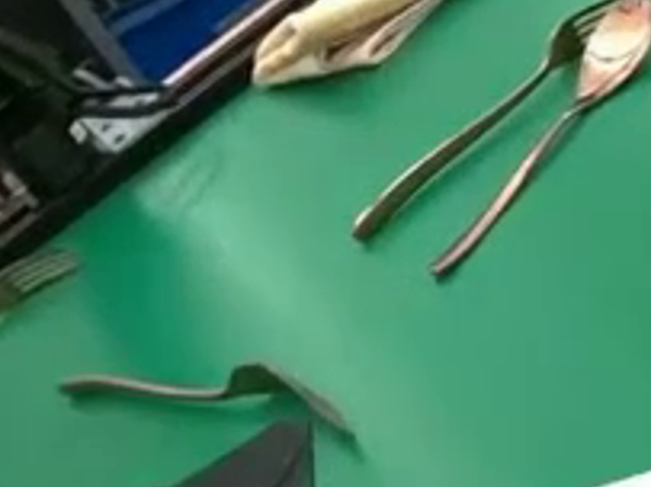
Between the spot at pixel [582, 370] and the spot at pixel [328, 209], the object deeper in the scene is the spot at pixel [328, 209].
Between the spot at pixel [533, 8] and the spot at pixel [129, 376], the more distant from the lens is the spot at pixel [533, 8].
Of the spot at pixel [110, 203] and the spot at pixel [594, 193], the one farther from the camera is the spot at pixel [110, 203].
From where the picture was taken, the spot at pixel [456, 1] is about 0.643 metres away.
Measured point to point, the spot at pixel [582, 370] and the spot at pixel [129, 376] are 0.248 metres apart.
